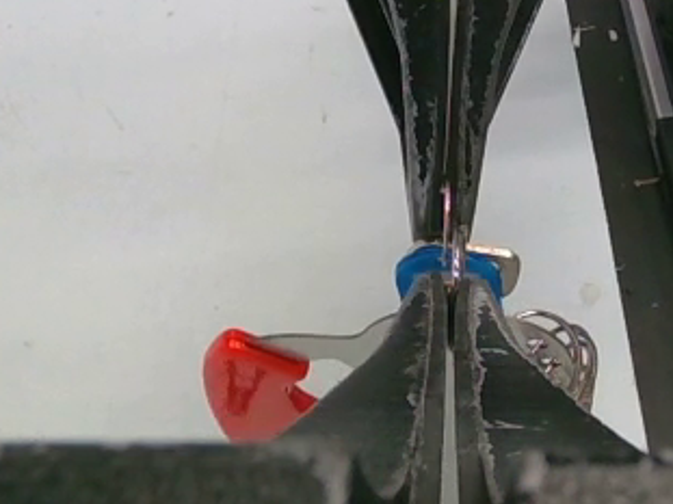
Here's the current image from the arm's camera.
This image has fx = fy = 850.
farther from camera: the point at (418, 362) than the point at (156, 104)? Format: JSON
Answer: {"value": false}
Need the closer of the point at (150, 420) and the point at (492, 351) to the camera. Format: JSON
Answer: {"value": "point at (492, 351)"}
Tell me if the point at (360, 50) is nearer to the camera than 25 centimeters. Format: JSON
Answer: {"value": false}
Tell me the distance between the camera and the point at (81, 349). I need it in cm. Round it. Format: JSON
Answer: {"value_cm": 49}
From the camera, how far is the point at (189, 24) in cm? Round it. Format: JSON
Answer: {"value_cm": 61}
